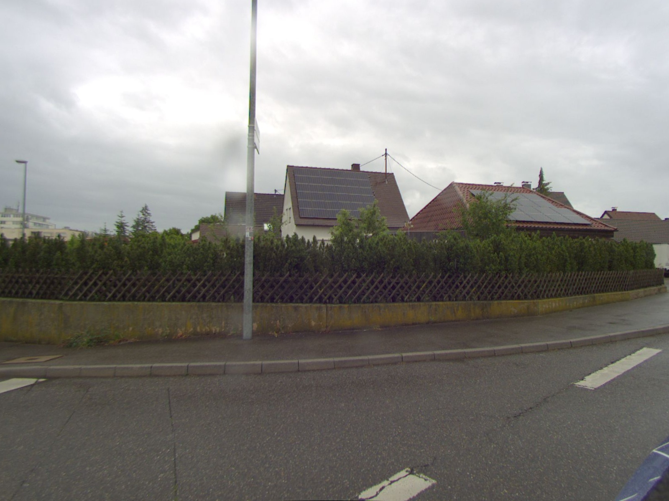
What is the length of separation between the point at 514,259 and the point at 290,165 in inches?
1037

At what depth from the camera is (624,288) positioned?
39.7 feet

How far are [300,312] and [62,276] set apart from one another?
4618 mm

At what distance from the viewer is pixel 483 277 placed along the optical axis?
8.94 m

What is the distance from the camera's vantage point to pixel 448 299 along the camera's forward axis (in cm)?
869

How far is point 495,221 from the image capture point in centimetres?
1394

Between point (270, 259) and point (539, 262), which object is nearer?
point (270, 259)

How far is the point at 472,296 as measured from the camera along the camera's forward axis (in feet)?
29.8

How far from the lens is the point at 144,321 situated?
7752 mm

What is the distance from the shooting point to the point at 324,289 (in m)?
7.87

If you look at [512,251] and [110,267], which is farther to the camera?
[512,251]

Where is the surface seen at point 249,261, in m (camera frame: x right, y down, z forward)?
(-1.47, 0.19, 7.24)

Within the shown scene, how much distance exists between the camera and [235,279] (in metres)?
7.81

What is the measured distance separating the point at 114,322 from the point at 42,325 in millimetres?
1471

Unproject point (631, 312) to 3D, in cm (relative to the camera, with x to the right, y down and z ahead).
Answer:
(678, 137, 950)

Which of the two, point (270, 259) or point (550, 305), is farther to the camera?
point (550, 305)

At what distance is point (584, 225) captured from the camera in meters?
19.1

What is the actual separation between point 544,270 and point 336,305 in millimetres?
5648

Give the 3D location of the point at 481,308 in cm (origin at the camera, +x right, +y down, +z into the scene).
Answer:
(311, 118, 882)

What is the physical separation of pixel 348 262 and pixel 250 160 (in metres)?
2.60

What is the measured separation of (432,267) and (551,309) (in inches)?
122
